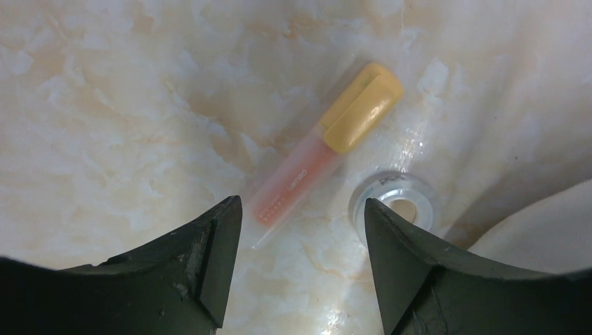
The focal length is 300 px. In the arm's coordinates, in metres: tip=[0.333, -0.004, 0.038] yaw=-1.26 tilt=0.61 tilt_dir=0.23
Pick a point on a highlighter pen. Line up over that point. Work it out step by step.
Highlighter pen: pixel (373, 93)
Spot straight below the gripper: (299, 198)
Error right in the image ≈ 0.034 m
Error up in the image ≈ 0.054 m
Image right, in the arm's axes = (cos(yaw), sin(yaw)) = (cos(-1.26), sin(-1.26)) = (0.306, -0.952)
Image up, in the arm's axes = (-sin(yaw), cos(yaw)) = (0.952, 0.306)
Move = error right × image right + error up × image up = 0.034 × (0.306, -0.952) + 0.054 × (0.952, 0.306) = (0.062, -0.016) m
New position = tip + move = (0.333, -0.004) + (0.062, -0.016) = (0.395, -0.020) m
Distance to move = √(0.062² + (-0.016)²) = 0.064 m
Lined up to begin with (within 0.02 m)? 0.064 ≥ 0.02, so no
